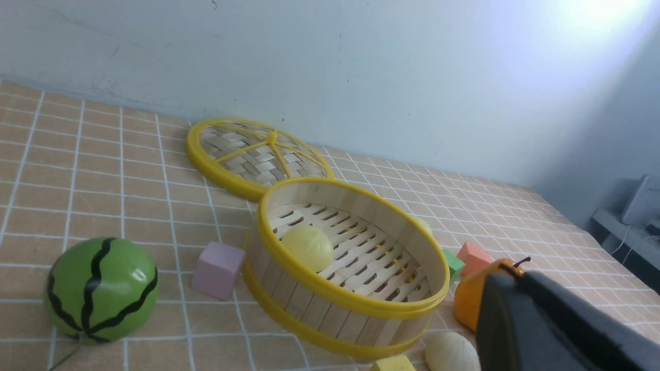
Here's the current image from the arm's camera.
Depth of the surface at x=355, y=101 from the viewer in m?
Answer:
About 0.844 m.
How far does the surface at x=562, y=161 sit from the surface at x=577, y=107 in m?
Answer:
About 0.146 m.
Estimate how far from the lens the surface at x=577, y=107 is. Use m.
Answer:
About 1.070 m.
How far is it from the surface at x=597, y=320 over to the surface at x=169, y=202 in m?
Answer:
About 0.503 m.
